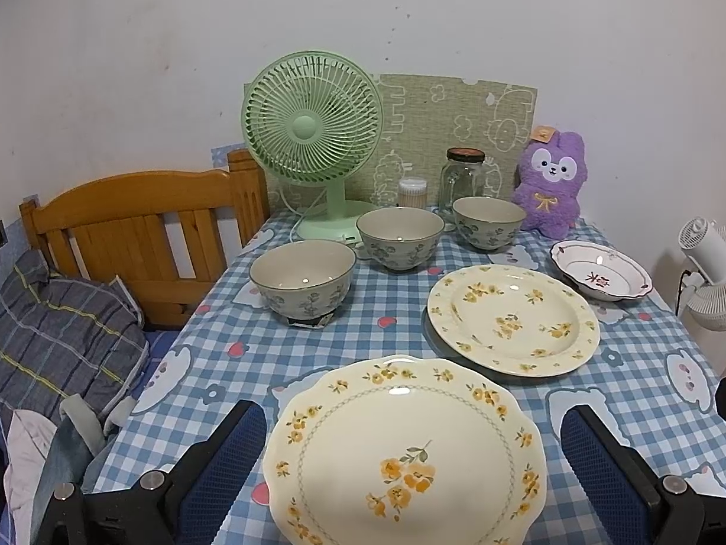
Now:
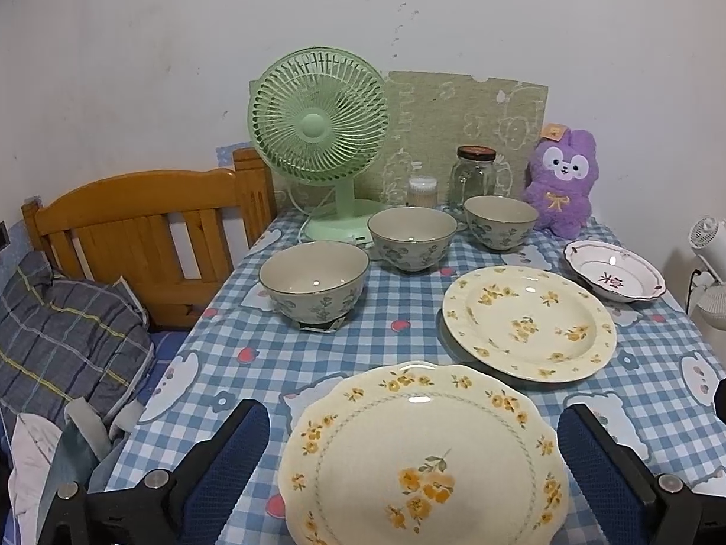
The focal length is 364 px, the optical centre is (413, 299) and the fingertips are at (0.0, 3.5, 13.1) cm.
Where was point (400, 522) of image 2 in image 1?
[381, 510]
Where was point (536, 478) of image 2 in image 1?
[515, 469]
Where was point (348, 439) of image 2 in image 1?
[332, 430]
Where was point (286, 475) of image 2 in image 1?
[271, 463]
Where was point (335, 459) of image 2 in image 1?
[319, 449]
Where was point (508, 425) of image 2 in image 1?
[488, 418]
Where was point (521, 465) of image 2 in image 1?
[500, 456]
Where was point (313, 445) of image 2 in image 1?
[297, 435]
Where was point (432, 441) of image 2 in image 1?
[413, 433]
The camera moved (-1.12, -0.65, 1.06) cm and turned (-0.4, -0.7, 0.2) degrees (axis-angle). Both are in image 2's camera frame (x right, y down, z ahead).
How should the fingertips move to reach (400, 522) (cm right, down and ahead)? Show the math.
Same point in image 1: (381, 510)
Lens distortion: too large to triangulate
Depth by eye ≈ 22.9 cm
Right of the camera ≈ -0.9 cm
Down from the camera ≈ 16.2 cm
Offset = (right, down, depth) - fingertips = (-0.9, 16.2, 22.9) - (0.0, 3.5, 13.1) = (-0.9, 12.7, 9.8) cm
Would the fingertips close on that exact spot? no
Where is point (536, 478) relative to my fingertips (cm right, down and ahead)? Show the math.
Same point in image 1: (515, 469)
Lens distortion: too large to triangulate
Depth by eye ≈ 24.6 cm
Right of the camera ≈ 9.5 cm
Down from the camera ≈ 13.8 cm
Offset = (right, down, depth) - fingertips = (9.5, 13.8, 24.6) - (0.0, 3.5, 13.1) = (9.5, 10.3, 11.5) cm
Would the fingertips close on that exact spot? no
